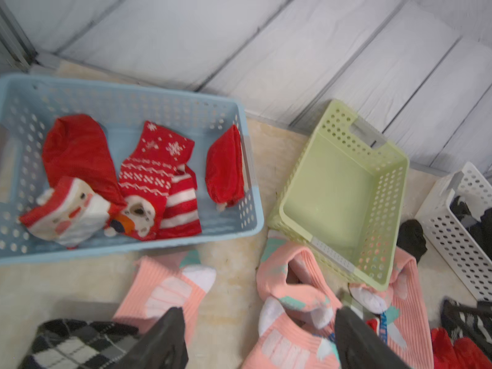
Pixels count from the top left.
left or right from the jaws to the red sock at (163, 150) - Left.
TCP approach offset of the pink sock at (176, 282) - 12.0 centimetres.
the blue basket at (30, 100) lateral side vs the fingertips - Left.
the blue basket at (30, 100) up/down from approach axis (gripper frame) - Up: 7.0 centimetres.
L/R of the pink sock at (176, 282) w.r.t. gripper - Left.
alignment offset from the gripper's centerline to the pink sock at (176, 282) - Left: 9.6 centimetres, then down: 11.6 centimetres.
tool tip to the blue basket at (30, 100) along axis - 22.7 centimetres.
